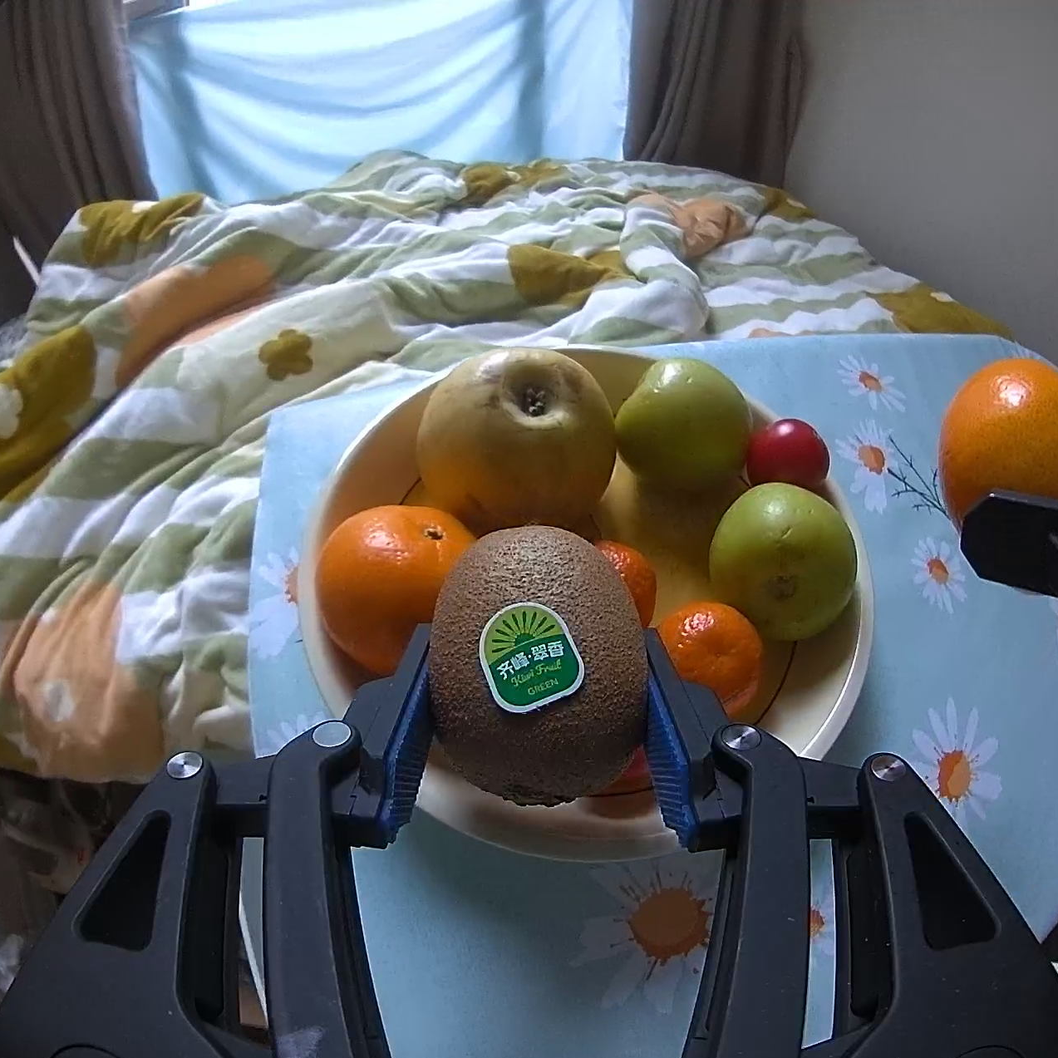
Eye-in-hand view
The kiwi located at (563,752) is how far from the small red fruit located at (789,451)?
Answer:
134 mm
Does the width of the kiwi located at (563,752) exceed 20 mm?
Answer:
Yes
